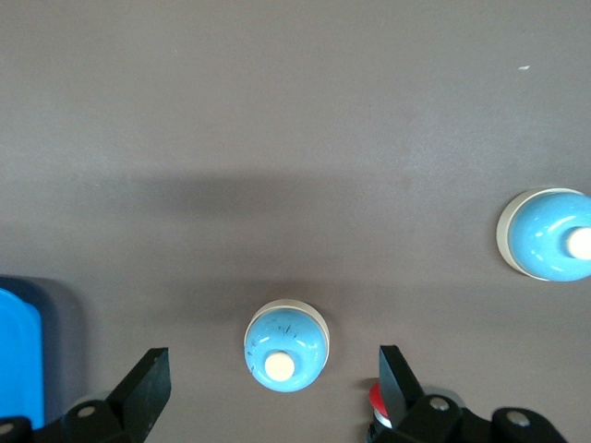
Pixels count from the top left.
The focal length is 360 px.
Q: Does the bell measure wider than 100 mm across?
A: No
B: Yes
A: A: No
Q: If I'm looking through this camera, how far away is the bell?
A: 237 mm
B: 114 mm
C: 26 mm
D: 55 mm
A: A: 237 mm
